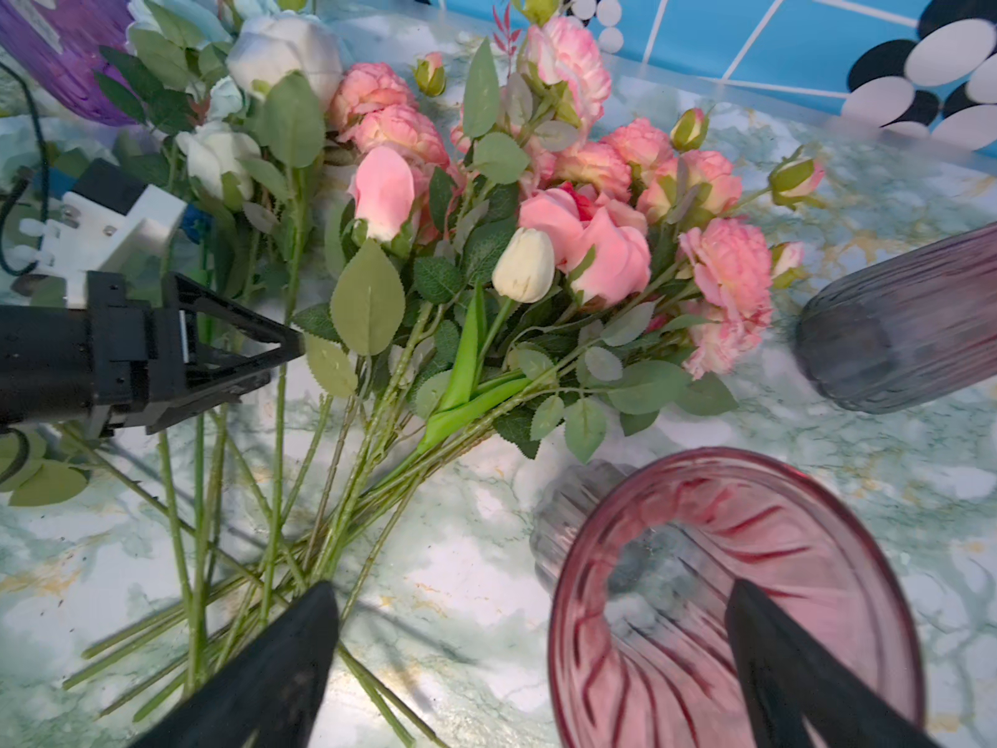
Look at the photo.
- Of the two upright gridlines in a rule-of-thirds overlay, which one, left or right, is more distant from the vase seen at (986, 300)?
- Left.
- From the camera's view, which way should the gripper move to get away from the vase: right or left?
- Left.
